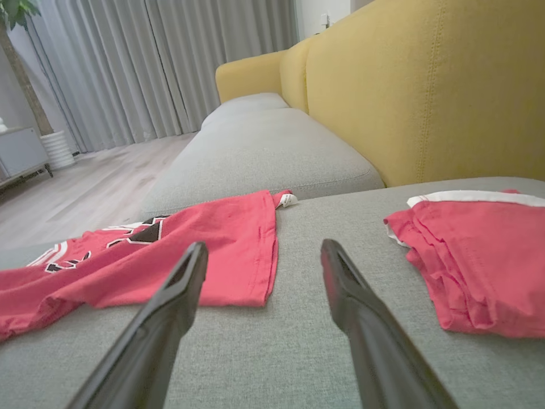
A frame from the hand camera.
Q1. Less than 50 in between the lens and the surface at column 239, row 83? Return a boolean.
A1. false

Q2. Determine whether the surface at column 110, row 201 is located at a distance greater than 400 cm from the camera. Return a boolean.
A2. false

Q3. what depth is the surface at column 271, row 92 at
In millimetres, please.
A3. Estimated at 2724 mm.

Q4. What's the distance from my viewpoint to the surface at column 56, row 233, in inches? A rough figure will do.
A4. Depth: 56 in.

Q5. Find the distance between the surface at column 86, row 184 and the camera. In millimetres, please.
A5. The surface at column 86, row 184 sits about 2154 mm away.

